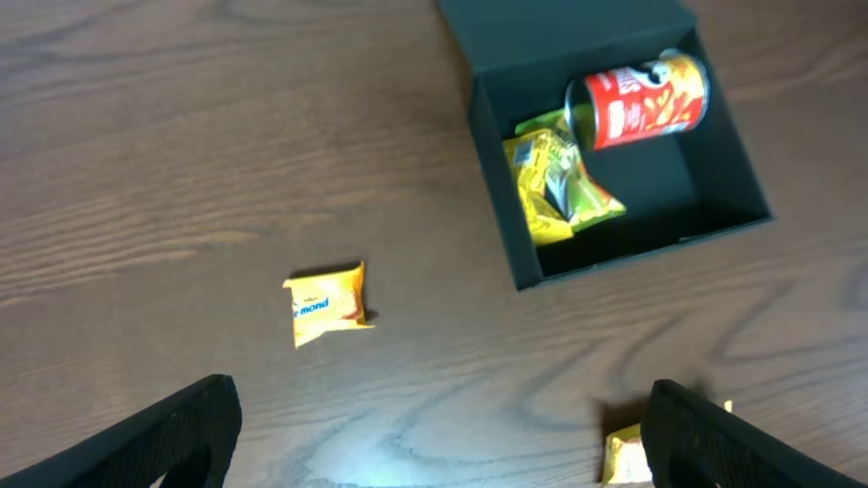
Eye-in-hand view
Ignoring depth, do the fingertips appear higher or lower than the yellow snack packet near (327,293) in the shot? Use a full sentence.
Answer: The fingertips are lower in the shot.
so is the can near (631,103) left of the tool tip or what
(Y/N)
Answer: N
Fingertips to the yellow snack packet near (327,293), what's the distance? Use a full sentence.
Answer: From the fingertips, the distance to the yellow snack packet near (327,293) comes to 0.303 m.
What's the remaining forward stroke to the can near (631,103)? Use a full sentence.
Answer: The along-axis distance from the fingertips to the can near (631,103) works out to 0.314 m.
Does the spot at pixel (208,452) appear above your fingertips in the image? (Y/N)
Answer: N.
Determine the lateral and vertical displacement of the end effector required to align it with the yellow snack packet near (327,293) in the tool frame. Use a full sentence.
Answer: To center the yellow snack packet near (327,293) on the tool axis, the gripper moves 0.095 m to the left and 0.135 m down.
